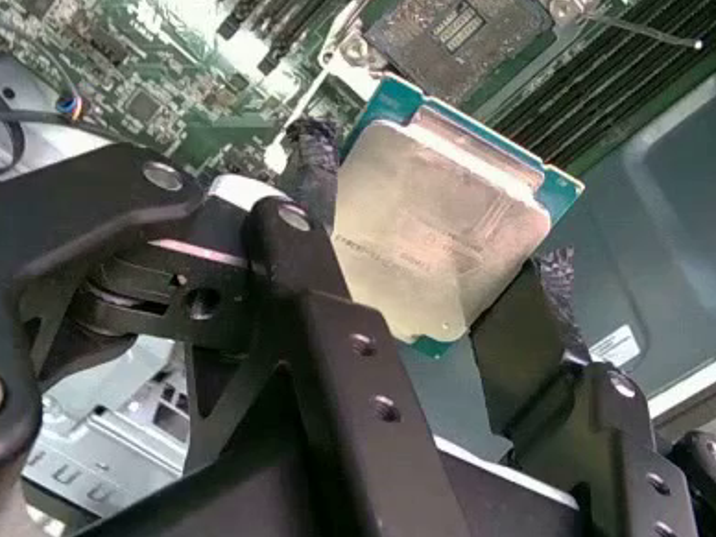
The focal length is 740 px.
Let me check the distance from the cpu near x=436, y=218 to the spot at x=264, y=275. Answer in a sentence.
I get 5.3 cm.
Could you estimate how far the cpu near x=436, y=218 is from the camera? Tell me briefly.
Around 14.5 cm.
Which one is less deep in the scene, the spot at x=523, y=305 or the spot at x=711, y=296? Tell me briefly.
Closer: the spot at x=523, y=305
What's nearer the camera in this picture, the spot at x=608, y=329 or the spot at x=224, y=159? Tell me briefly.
Looks like the spot at x=608, y=329.
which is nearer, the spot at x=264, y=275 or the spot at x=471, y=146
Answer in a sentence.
That would be the spot at x=264, y=275.
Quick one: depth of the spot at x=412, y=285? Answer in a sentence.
I'd say 15.2 cm.
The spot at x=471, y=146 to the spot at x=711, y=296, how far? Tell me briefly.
Estimated: 13.3 cm.
